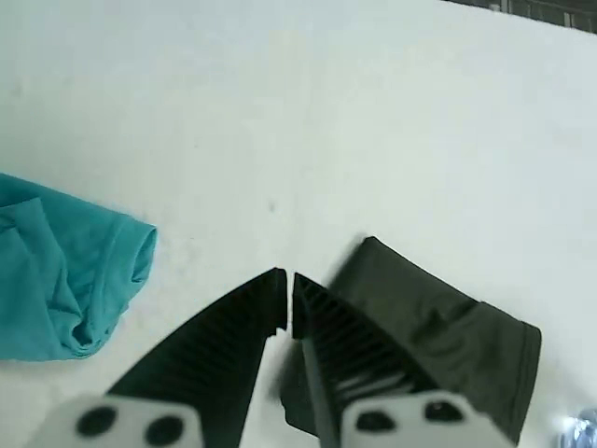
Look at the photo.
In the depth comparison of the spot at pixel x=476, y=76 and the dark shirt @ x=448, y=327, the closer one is the dark shirt @ x=448, y=327.
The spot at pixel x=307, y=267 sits 331 mm from the camera.
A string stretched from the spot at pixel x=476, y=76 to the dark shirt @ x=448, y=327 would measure 230 mm.
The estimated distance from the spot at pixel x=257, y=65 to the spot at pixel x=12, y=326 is 261 mm.
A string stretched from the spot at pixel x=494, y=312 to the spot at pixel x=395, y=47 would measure 243 mm.
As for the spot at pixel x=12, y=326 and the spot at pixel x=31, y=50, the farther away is the spot at pixel x=31, y=50.
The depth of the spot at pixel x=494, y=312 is 334 mm.
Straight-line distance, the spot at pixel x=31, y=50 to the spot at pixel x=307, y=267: 268 mm.
